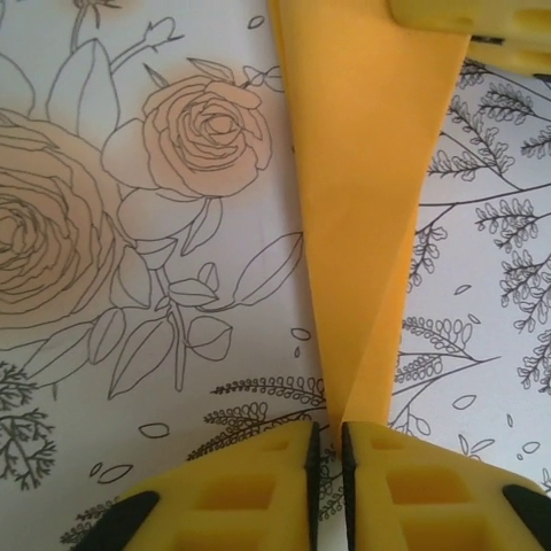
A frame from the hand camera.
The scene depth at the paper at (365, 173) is 9.8 centimeters.
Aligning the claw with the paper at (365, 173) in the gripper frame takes 0.7 centimeters right and 4.9 centimeters up.
